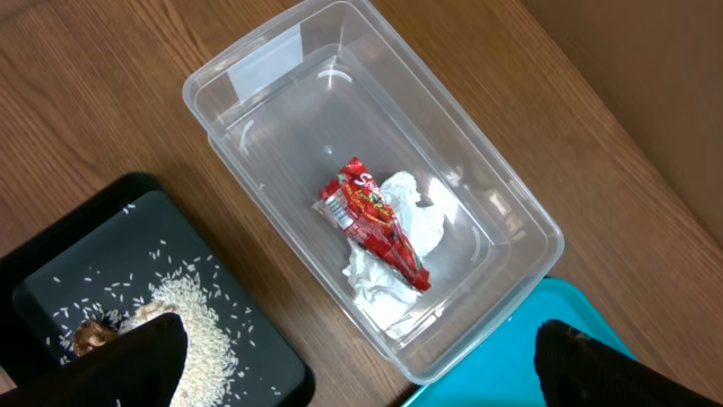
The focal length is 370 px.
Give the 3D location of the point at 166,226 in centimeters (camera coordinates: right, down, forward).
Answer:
(-20.0, 2.2, 37.0)

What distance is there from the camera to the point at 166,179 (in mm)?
381

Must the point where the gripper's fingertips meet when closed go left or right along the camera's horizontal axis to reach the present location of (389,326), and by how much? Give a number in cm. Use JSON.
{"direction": "right", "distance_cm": 2.8}

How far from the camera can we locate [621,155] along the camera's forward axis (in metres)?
0.47

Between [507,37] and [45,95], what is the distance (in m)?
0.54

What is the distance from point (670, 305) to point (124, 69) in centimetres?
69.3

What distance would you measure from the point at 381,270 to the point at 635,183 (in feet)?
1.19

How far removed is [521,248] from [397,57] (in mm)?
227

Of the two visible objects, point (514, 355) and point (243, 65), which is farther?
point (514, 355)

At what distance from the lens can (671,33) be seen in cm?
37.3

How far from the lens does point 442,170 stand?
16.50 inches

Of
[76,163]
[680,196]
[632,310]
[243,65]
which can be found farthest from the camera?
[680,196]

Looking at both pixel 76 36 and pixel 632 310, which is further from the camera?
pixel 632 310

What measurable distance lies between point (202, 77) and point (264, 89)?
0.10 metres

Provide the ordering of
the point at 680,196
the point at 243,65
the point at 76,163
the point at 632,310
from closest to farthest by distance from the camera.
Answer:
the point at 243,65 < the point at 76,163 < the point at 632,310 < the point at 680,196

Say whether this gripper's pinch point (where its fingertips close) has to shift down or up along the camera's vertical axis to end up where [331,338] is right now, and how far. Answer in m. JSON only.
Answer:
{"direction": "down", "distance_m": 0.105}

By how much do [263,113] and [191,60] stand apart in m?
0.10

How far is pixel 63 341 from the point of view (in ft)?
1.12

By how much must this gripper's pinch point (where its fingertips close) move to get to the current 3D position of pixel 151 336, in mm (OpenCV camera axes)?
(-46, -5, -15)

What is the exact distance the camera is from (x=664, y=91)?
1.349 ft

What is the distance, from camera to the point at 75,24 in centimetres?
39.4

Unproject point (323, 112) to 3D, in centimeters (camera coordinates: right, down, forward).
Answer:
(-4.5, -10.4, 41.4)

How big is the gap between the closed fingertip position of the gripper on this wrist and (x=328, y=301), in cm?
30.1

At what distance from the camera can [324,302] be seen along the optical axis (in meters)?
0.39

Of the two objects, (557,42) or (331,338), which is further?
(557,42)

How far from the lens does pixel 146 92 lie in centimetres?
39.3

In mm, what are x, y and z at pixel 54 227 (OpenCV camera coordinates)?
(-284, 21, 334)
